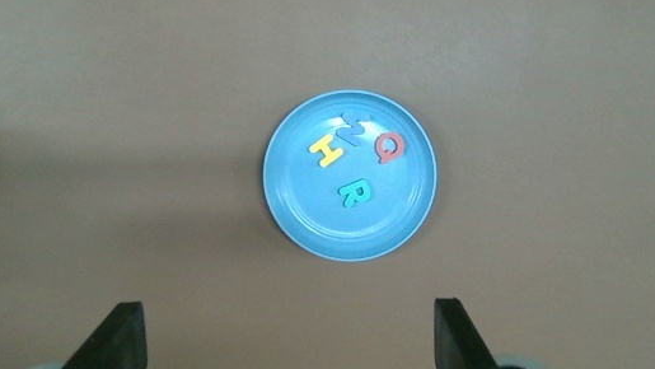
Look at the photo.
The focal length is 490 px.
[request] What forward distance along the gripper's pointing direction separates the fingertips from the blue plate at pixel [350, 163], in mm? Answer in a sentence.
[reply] Projected onto the approach axis, the distance from the fingertips to the blue plate comes to 415 mm.
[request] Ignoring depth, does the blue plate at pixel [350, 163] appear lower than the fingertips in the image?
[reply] No.
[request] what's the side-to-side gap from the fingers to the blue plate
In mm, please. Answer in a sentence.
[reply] The lateral shift required before the jaws line up with the blue plate is 47 mm right.
